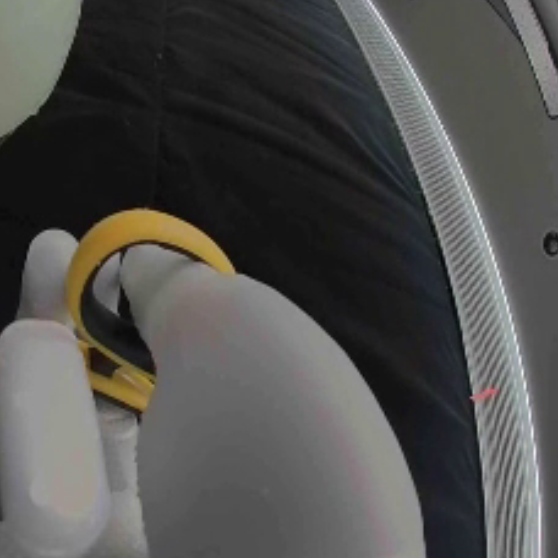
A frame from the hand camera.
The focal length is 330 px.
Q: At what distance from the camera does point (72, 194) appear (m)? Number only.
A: 0.65
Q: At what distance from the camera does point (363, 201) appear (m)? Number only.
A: 1.31
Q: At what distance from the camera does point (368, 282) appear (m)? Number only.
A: 1.15
